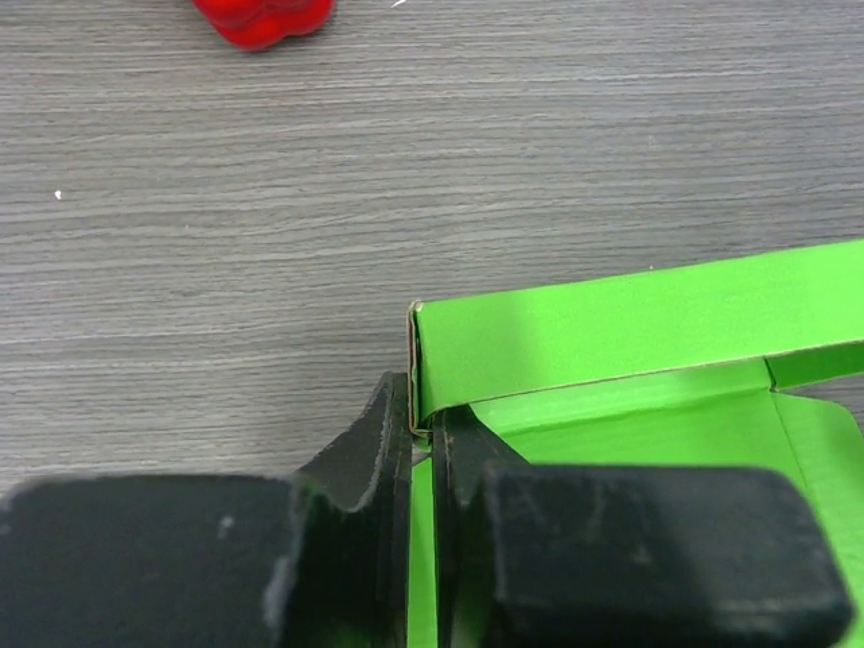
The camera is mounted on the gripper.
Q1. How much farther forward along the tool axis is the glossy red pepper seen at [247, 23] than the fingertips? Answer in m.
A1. 0.118

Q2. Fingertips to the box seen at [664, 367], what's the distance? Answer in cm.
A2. 6.8

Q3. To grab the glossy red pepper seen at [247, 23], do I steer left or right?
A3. left

